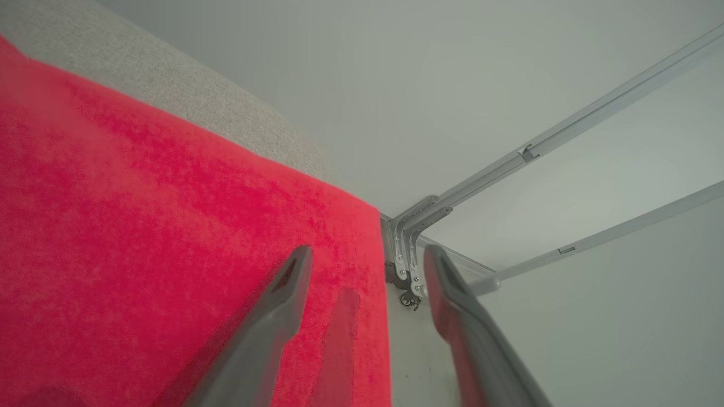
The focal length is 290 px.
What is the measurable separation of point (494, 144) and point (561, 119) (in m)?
0.149

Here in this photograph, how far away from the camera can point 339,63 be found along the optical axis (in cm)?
51.7

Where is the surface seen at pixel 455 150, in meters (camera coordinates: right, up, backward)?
(0.220, 0.125, -0.682)

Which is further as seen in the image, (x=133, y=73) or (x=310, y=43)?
(x=310, y=43)

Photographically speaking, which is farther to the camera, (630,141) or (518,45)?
(630,141)

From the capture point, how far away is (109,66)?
187 mm

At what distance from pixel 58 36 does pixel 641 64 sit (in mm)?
858

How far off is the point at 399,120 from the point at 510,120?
0.248m

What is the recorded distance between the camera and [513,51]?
52.9 cm

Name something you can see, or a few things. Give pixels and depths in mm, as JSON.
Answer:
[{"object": "metal bracket", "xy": [410, 226], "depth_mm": 806}]

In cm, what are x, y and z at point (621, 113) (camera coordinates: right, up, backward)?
(56.9, 19.8, -62.2)

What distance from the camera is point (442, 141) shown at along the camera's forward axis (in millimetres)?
662

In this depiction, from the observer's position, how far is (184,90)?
0.224m

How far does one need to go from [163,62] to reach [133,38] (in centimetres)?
2.5

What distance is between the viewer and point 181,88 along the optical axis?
0.223 meters

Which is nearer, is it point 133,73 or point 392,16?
point 133,73

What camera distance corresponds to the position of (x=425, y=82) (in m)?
0.558

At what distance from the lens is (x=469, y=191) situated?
0.767m
